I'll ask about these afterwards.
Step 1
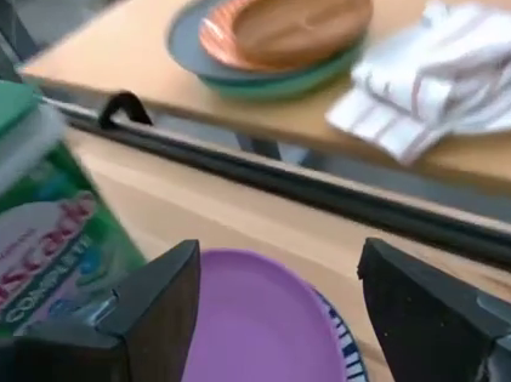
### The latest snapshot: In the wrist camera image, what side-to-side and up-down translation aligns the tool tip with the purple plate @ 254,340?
Left by 4 mm, down by 142 mm.

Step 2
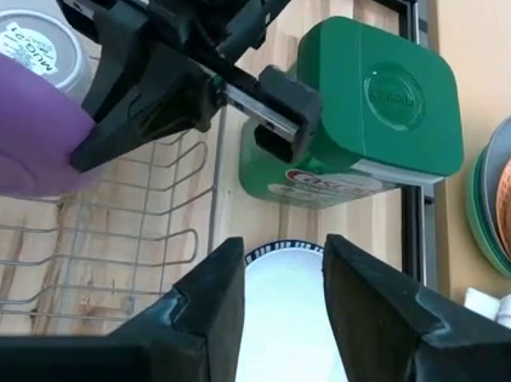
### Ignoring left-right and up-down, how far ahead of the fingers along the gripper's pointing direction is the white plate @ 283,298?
About 295 mm.

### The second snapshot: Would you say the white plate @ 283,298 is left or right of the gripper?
Right.

